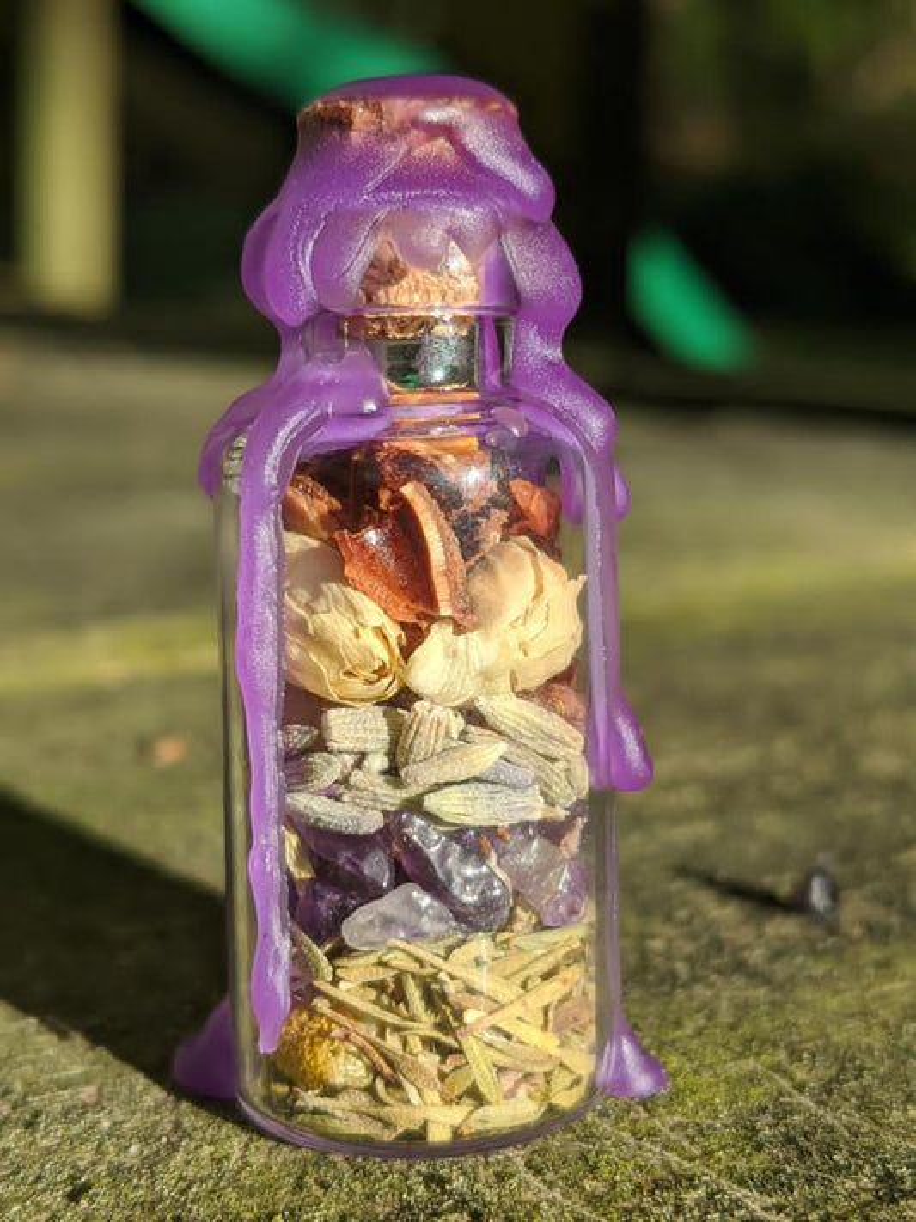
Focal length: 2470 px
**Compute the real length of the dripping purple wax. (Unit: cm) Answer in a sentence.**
I'd put the dripping purple wax at 5.7 cm.

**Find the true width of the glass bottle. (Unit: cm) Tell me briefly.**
roughly 2.2 cm

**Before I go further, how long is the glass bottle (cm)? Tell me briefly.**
Somewhere around 6.2 cm.

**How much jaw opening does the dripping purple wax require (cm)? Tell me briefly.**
Probably around 2.1 cm.

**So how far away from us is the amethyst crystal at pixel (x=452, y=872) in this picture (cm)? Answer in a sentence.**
Its depth is about 14.2 cm.

